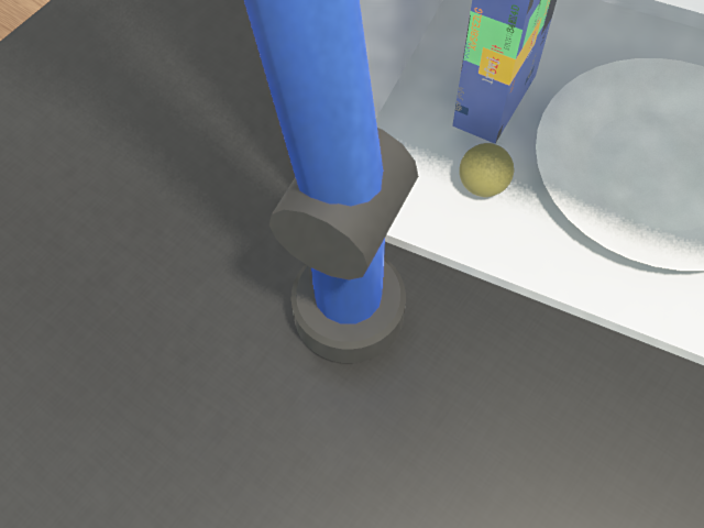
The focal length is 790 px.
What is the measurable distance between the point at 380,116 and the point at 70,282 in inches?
11.64

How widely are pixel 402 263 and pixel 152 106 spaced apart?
0.908 ft

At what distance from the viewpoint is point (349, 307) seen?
0.550 metres

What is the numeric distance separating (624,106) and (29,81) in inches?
21.17

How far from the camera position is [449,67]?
71.9cm

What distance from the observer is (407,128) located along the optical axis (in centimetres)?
68.7

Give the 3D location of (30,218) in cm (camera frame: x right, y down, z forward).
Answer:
(-27.3, -3.9, 66.2)

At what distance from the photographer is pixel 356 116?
388 millimetres

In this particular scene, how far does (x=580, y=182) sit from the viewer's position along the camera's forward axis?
64.8 cm

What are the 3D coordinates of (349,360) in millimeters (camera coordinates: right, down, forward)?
(-2, 71, 587)

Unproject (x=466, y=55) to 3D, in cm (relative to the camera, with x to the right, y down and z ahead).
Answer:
(8.7, -15.8, 60.9)

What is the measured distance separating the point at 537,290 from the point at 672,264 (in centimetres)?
9.8

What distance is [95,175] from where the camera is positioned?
682 mm

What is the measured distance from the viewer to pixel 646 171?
657mm

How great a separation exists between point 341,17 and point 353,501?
0.341m

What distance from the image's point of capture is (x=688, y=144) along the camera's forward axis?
0.669m

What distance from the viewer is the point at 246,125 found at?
27.78 inches

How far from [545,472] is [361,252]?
22.9cm
